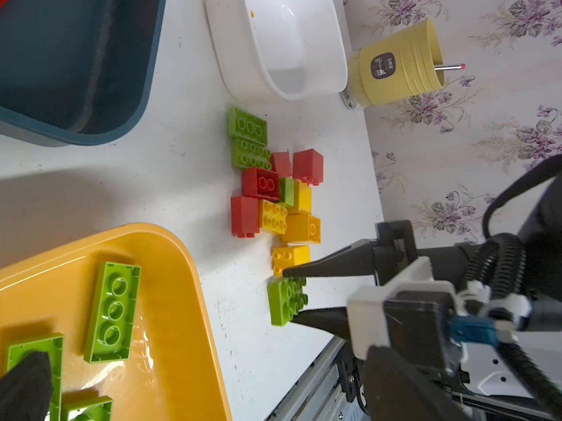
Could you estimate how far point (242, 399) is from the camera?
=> 14.2 inches
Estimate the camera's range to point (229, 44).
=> 13.3 inches
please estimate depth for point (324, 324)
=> 11.2 inches
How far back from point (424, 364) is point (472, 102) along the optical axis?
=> 22.6 inches
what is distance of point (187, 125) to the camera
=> 12.5 inches
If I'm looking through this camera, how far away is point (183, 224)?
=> 12.0 inches
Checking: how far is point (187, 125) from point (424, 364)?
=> 10.3 inches
